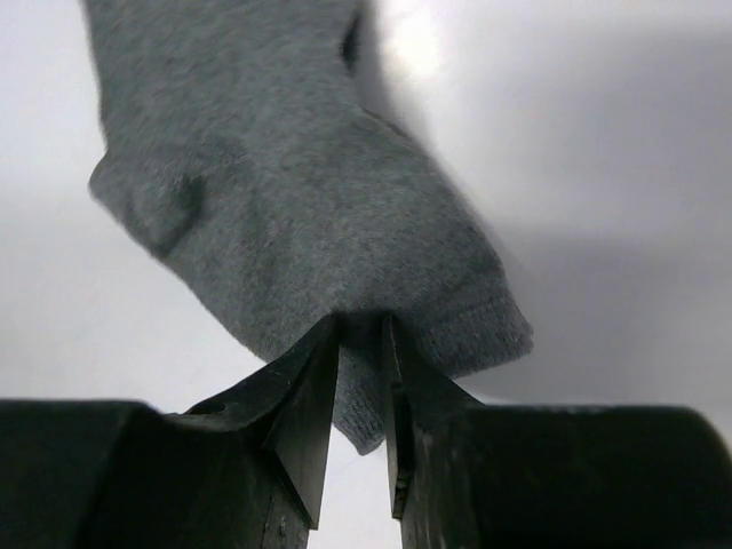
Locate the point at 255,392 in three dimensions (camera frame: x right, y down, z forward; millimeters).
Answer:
(-23, 23, 85)

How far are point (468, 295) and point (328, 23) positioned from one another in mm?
88

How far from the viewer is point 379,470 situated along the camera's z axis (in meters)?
0.178

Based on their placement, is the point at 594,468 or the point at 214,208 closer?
the point at 594,468

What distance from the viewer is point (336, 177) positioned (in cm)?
13.7

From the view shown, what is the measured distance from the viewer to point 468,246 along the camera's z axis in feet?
0.442

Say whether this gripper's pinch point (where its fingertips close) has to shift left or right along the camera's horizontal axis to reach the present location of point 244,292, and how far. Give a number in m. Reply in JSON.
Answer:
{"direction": "left", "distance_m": 0.040}

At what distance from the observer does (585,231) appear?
12.7 centimetres

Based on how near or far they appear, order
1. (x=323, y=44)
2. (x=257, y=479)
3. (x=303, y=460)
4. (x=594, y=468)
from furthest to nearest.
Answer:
(x=323, y=44) → (x=303, y=460) → (x=257, y=479) → (x=594, y=468)

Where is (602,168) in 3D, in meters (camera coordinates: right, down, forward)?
(0.061, -0.028, 0.120)

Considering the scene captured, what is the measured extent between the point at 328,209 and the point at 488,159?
50 millimetres

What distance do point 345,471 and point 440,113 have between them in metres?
0.141

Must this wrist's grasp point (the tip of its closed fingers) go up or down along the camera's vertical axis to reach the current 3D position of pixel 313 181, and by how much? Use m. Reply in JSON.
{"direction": "up", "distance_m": 0.046}

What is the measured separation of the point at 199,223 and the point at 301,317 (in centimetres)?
4.7

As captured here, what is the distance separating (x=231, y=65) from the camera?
0.441 ft

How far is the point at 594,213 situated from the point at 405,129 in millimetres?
58

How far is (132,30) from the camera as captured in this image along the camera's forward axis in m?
0.137

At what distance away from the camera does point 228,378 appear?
7.07 inches

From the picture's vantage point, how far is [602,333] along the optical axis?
13.6 centimetres

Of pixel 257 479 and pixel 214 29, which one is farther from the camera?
pixel 214 29

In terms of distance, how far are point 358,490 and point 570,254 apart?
0.126 m

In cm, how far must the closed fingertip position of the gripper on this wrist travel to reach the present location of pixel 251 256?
4.3

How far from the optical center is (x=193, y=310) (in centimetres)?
17.1

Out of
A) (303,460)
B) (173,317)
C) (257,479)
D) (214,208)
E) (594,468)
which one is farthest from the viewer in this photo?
(173,317)

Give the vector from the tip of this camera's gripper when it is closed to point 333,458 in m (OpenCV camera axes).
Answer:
(-0.012, 0.057, 0.032)

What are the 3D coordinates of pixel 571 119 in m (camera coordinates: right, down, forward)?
(0.052, -0.040, 0.118)

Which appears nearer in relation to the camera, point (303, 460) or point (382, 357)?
point (303, 460)
